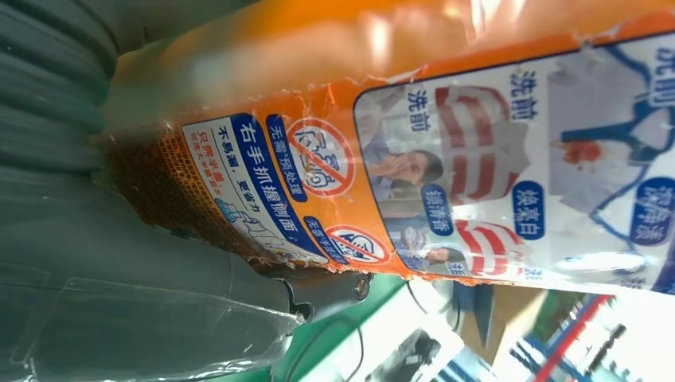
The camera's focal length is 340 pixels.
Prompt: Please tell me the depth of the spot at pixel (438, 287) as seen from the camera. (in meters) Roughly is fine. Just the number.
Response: 0.74

